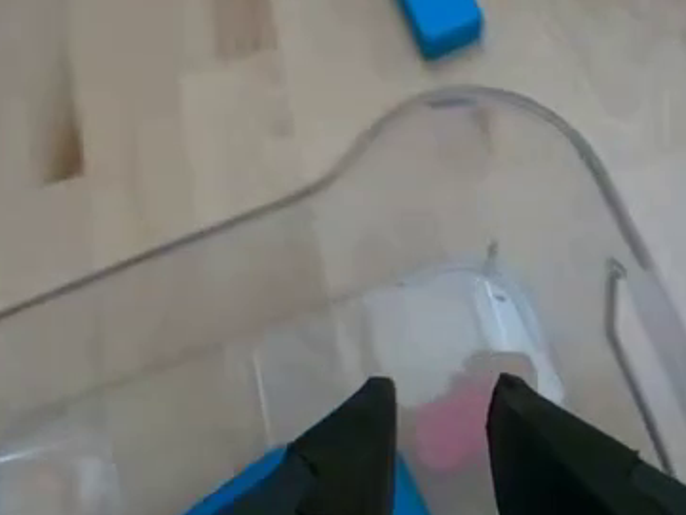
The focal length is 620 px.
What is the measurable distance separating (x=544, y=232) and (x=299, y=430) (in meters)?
0.116

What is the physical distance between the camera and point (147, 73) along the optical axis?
0.277 m

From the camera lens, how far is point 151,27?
0.924ft

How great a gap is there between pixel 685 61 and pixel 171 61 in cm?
20.6

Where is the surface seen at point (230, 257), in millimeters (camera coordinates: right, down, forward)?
(-44, 0, 250)

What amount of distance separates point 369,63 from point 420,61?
2.1cm

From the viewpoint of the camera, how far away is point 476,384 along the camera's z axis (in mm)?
217

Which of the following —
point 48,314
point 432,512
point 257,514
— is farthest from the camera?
point 48,314

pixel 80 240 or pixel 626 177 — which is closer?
pixel 626 177

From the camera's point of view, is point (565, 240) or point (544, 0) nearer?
point (565, 240)

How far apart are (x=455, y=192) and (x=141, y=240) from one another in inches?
5.09

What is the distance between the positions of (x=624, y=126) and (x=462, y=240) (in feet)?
0.238

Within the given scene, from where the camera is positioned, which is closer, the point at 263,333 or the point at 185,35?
the point at 263,333

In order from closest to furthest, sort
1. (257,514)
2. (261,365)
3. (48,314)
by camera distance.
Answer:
(257,514) → (261,365) → (48,314)

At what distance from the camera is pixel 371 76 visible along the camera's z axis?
251mm

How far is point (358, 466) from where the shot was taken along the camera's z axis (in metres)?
0.070

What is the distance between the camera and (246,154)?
0.258 m

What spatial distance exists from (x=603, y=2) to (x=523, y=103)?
50 millimetres

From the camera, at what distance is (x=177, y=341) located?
0.249m

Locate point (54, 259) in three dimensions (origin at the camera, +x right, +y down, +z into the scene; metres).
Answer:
(-0.121, 0.001, 0.270)

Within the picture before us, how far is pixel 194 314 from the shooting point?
249mm

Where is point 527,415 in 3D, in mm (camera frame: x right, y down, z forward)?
(26, 22, 84)

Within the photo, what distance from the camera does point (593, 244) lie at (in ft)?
0.711
